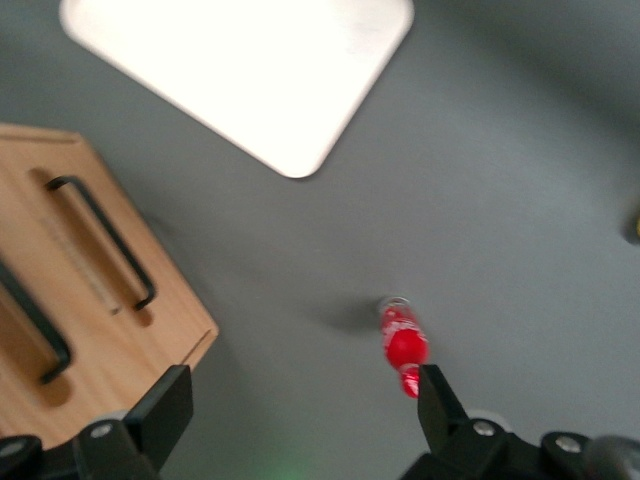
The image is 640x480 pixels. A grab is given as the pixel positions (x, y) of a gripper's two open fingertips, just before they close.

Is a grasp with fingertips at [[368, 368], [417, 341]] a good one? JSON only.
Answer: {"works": false, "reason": "slips"}

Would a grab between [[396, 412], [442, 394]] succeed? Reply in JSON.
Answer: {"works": false, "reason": "misses"}

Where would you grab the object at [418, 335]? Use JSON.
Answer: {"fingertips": [[385, 374], [419, 358]]}

